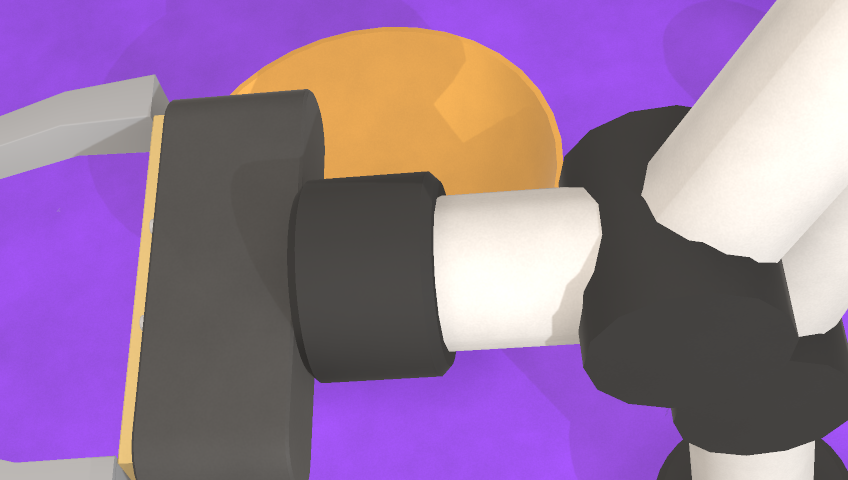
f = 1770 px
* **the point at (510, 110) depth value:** 86.5 centimetres
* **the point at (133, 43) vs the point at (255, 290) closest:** the point at (255, 290)
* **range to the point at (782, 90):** 47.1 centimetres
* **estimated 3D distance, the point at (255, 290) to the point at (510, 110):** 35.0 centimetres
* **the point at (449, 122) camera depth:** 88.9 centimetres
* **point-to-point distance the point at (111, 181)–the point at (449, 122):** 18.1 centimetres
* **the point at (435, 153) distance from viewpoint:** 89.2 centimetres
